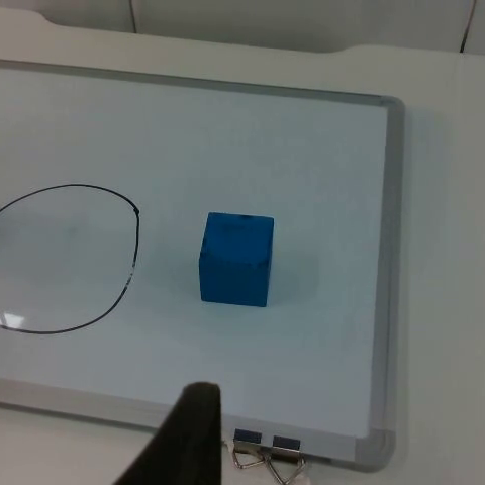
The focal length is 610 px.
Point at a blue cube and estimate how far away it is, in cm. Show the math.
Pixel: (236, 258)
Edge pixels: (231, 303), (239, 214)
Apparent size = sqrt((239 - 231)^2 + (303 - 214)^2) = 89 px
Actual size ≈ 6.8 cm
Distance = focal length * actual size / apparent size = 610 * 6.8 / 89 = 46.6 cm
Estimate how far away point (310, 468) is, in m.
0.392
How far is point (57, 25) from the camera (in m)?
0.760
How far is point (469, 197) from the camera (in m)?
0.554
